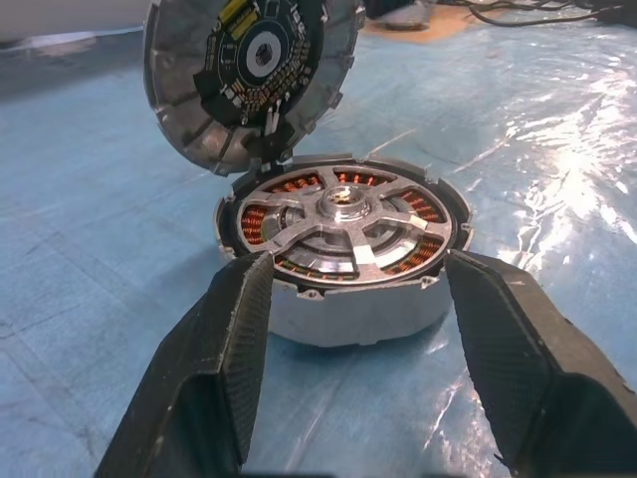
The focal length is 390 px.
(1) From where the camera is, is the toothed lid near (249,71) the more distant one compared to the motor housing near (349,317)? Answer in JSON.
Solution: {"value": true}
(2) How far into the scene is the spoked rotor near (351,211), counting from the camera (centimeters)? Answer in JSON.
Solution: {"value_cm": 14.5}
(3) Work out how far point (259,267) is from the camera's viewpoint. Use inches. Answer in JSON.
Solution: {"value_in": 3.9}
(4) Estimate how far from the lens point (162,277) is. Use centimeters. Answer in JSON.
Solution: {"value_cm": 16.6}
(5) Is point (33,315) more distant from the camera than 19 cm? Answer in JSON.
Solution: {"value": false}
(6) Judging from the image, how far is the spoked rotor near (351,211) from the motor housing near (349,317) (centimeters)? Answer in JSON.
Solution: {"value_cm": 4.4}
